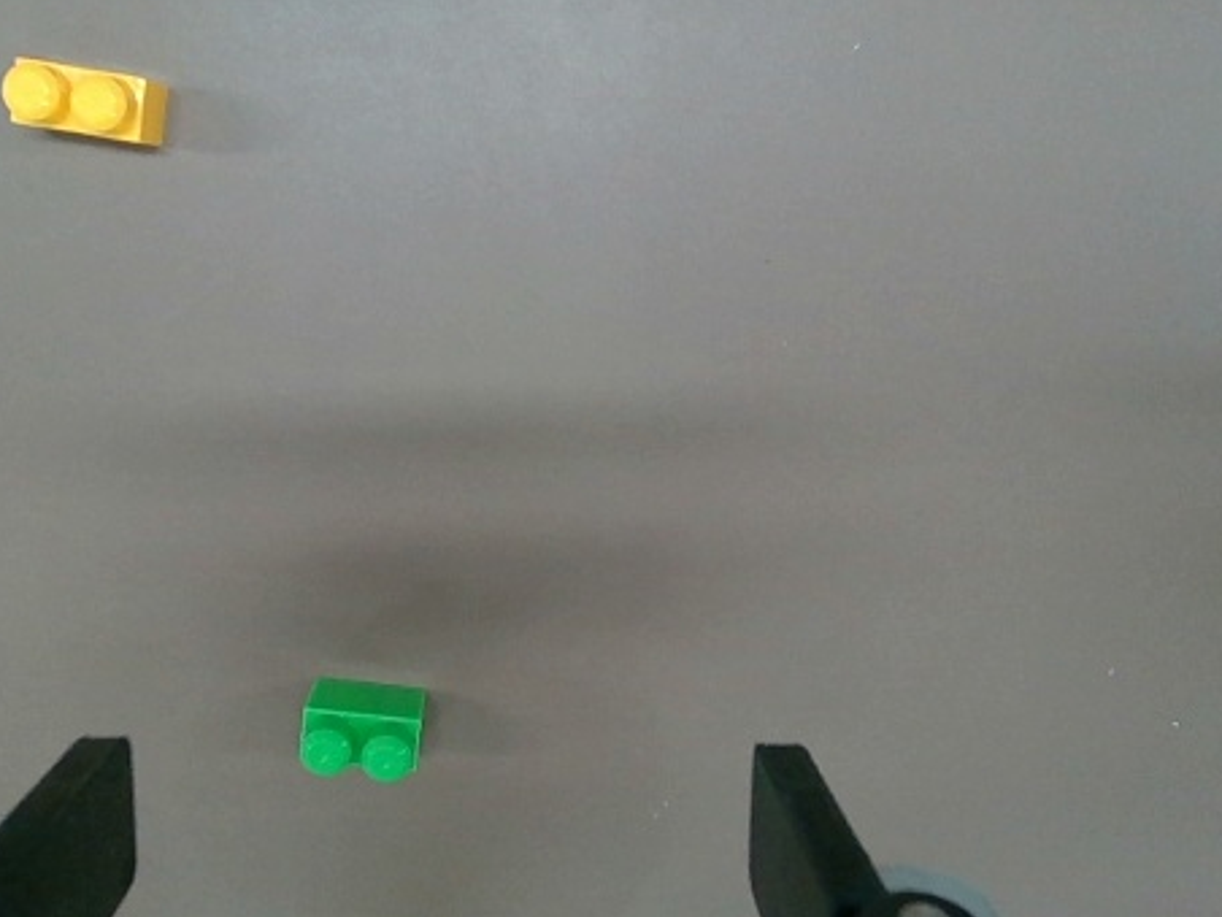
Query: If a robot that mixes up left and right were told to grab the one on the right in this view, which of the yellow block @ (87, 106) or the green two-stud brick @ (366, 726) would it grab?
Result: the yellow block
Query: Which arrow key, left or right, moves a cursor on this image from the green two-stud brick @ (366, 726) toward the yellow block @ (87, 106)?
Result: left
